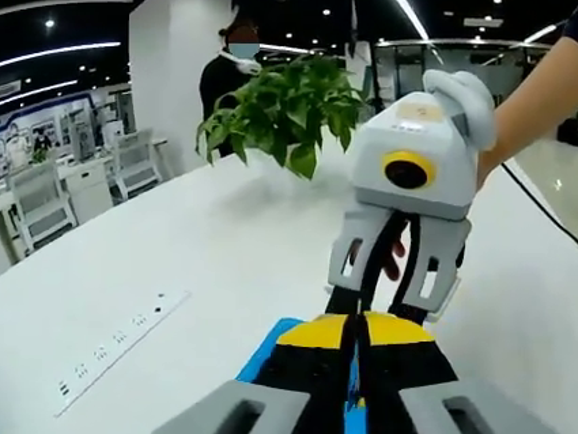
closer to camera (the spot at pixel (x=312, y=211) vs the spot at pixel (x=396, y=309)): the spot at pixel (x=396, y=309)
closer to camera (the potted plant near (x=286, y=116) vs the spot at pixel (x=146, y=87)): the potted plant near (x=286, y=116)
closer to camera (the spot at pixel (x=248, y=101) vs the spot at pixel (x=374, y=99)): the spot at pixel (x=248, y=101)
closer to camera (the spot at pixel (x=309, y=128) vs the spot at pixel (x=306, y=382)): the spot at pixel (x=306, y=382)
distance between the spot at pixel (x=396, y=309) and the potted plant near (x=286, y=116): 18.5 in
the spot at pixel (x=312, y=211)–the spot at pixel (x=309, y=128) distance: 6.8 in
